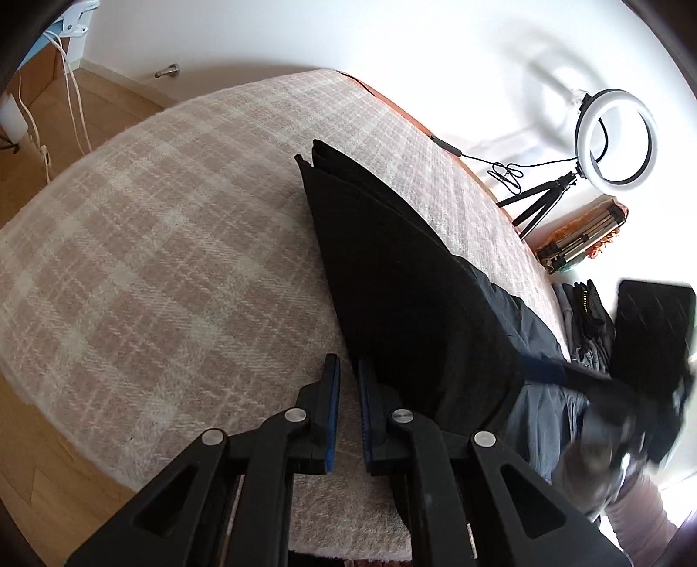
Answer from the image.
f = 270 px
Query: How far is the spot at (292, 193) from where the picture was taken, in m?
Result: About 0.164 m from the camera.
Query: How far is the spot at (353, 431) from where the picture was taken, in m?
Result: About 0.114 m from the camera.
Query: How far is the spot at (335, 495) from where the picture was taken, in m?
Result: About 0.095 m from the camera.
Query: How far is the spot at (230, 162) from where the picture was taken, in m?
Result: About 0.147 m from the camera.
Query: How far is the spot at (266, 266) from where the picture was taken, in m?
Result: About 0.132 m from the camera.
